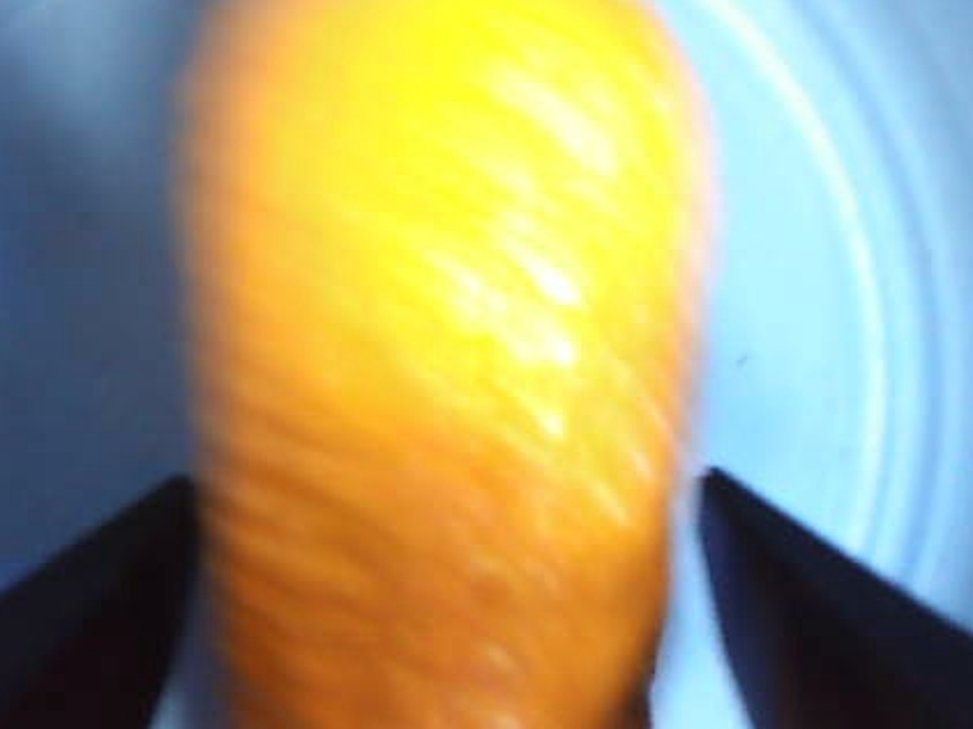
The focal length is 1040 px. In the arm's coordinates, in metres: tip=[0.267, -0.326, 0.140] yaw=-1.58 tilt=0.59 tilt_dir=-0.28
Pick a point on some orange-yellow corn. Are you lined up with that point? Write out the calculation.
Orange-yellow corn: pixel (448, 367)
Where the gripper would land: (459, 502)
Gap right in the picture ≈ -0.005 m
Gap up in the picture ≈ 0.014 m
Picture right, in the arm's axes = (cos(yaw), sin(yaw)) = (cos(-1.58), sin(-1.58)) = (-0.009, -1.000)
Picture up, in the arm's axes = (-sin(yaw), cos(yaw)) = (1.000, -0.009)
Move = gap right × picture right + gap up × picture up = -0.005 × (-0.009, -1.000) + 0.014 × (1.000, -0.009) = (0.014, 0.005) m
Target = tip + move = (0.267, -0.326) + (0.014, 0.005) = (0.281, -0.321) m
Length of the move = √(0.014² + 0.005²) = 0.015 m
Lined up (within 0.02 m)? 0.015 < 0.02, so yes
